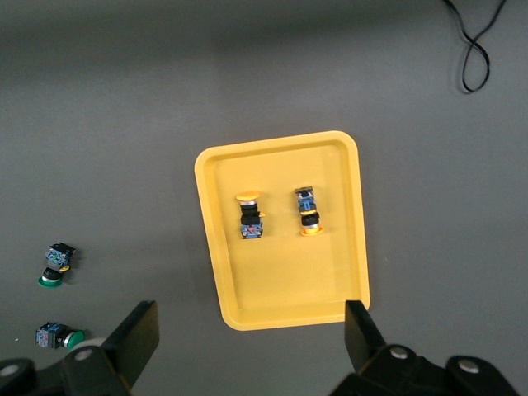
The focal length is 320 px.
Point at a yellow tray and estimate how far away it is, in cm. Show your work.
Pixel: (285, 278)
Edge pixels: (273, 139), (298, 324)
Size in the image = sqrt((298 - 273)**2 + (324 - 139)**2) = 187 px
True size ~ 33.3 cm
Distance from the camera = focal length * true size / size in the image = 320 * 33.3 / 187 = 57.0 cm
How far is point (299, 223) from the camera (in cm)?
56.4
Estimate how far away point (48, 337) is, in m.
0.612
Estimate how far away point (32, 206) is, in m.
0.594
